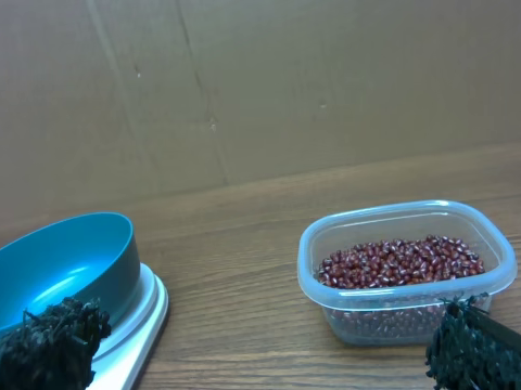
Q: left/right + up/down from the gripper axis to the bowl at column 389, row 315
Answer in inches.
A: Right: 3 inches, then down: 4 inches
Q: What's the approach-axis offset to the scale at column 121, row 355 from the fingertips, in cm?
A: 15 centimetres
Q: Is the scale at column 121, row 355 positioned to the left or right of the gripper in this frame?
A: Left
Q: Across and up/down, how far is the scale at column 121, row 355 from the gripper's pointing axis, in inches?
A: Left: 5 inches, then down: 7 inches
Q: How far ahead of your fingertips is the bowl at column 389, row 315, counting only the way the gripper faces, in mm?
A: 121 millimetres
